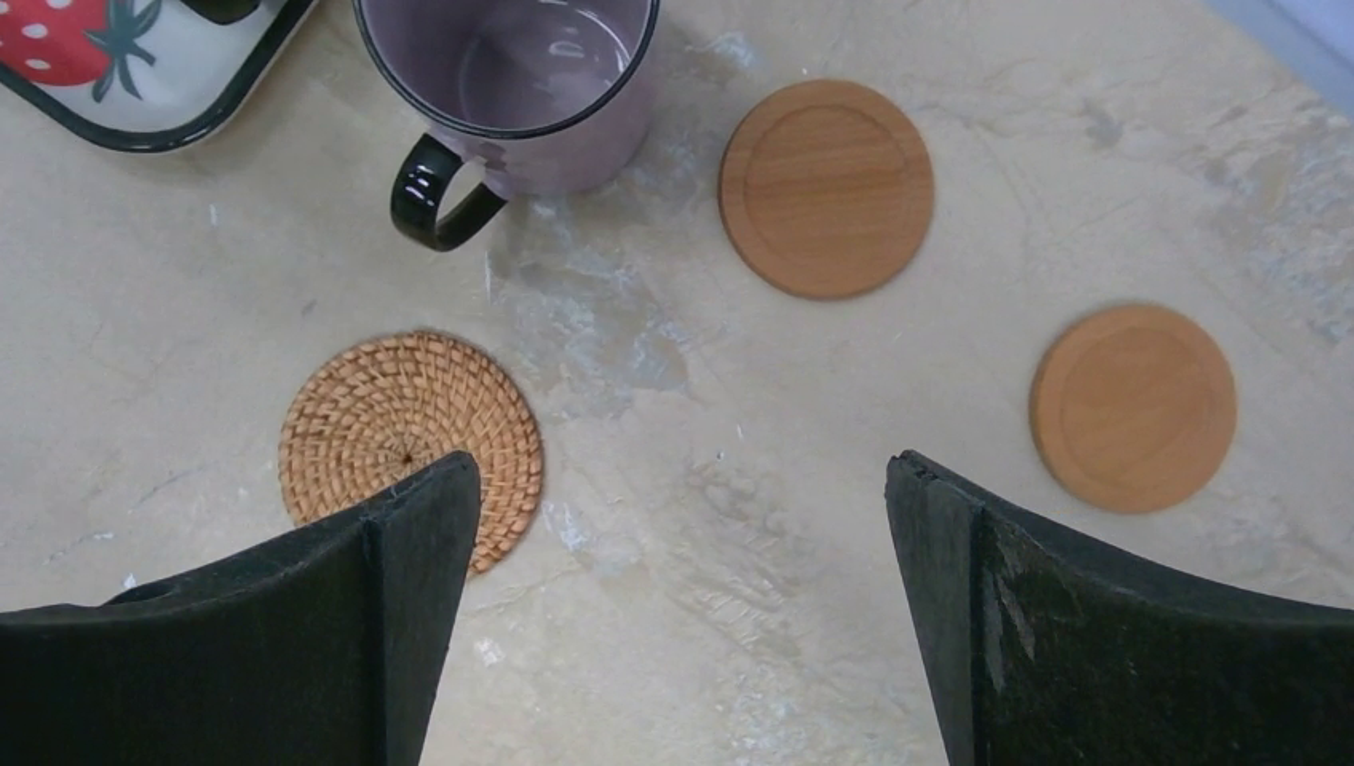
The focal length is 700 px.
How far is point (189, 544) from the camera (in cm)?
28.6
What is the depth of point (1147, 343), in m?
0.295
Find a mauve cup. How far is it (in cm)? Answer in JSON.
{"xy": [524, 72], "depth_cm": 28.5}
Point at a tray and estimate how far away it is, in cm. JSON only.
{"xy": [133, 71], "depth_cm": 27.4}
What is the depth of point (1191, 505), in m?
0.306
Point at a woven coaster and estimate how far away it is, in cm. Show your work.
Position in the image: (411, 399)
Opposite edges: (291, 408), (541, 475)
Span in pixels = √((541 - 291)² + (475 - 408)²) = 259 px
Real span ≈ 10.6 cm
Depth = focal length × real span / span in pixels = 700 × 10.6 / 259 = 28.6 cm
